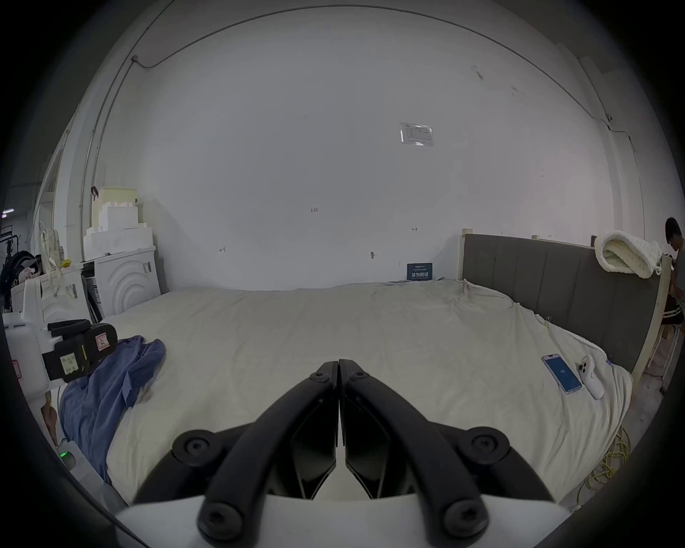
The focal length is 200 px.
the surface at (206,252) z distance from camera (cm) = 120.6
camera range to the surface at (248,252) (cm) = 121.0
farther one between the surface at (335,187) and the surface at (183,394) = surface at (335,187)
distance camera to the surface at (432,107) (cm) = 99.1
